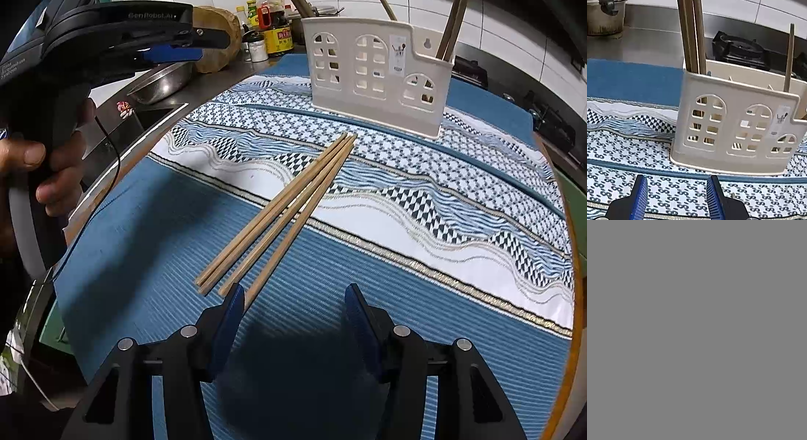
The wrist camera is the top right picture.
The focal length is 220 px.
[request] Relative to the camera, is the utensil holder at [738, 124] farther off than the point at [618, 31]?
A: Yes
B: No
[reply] B
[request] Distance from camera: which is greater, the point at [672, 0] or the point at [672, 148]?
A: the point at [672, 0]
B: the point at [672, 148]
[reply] A
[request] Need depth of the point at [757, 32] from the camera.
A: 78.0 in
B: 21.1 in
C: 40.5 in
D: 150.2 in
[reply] C
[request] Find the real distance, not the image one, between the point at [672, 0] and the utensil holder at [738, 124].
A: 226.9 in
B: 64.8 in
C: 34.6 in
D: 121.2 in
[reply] C
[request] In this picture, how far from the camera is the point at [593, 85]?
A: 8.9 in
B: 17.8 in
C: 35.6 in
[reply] B
